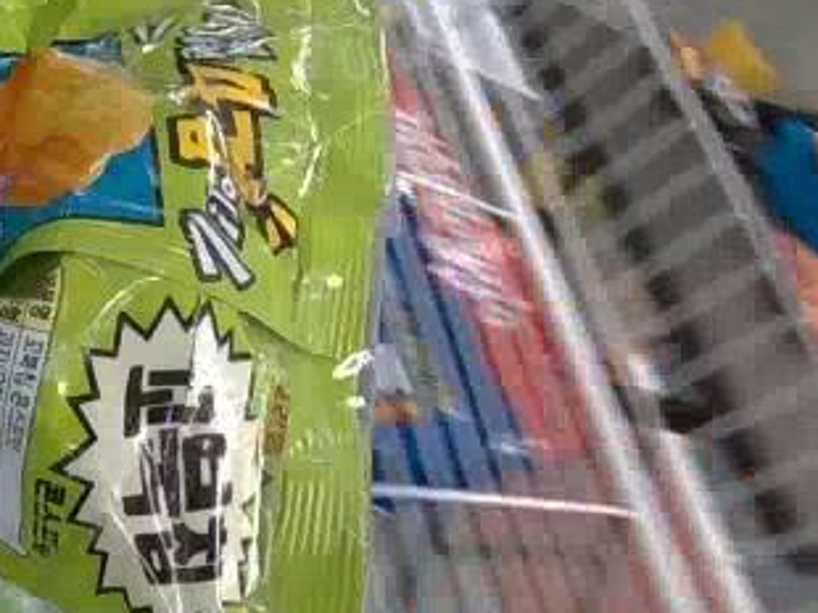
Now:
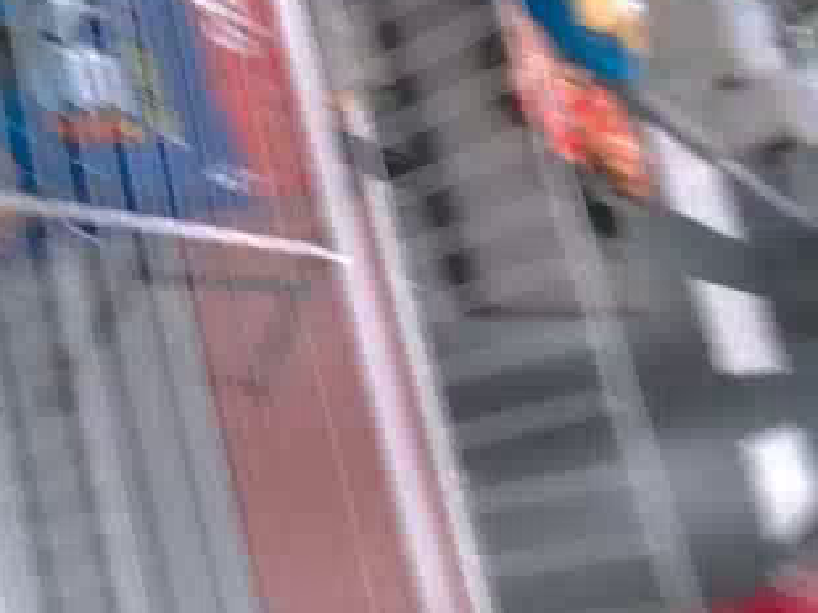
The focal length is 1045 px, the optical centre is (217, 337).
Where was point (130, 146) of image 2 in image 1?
[414, 424]
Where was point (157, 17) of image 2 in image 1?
[428, 306]
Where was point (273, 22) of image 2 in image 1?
[537, 297]
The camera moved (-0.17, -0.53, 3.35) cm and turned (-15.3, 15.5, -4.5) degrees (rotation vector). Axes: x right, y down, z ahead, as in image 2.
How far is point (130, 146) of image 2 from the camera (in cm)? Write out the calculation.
In image 1: (414, 424)
Lens distortion: small
With the camera's turn undone = (414, 424) rotated by (15.3, -15.5, 4.5) degrees = (132, 146)
Parallax in x = 132 - 130 = 2 px, too small to triangulate
Estimated depth ~ 43.0 cm
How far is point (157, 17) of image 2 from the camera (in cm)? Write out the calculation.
In image 1: (428, 306)
Lens distortion: small
With the camera's turn undone = (428, 306) rotated by (15.3, -15.5, 4.5) degrees = (157, 25)
Parallax in y = 25 - 17 = 8 px, too small to triangulate
Estimated depth ~ 44.5 cm
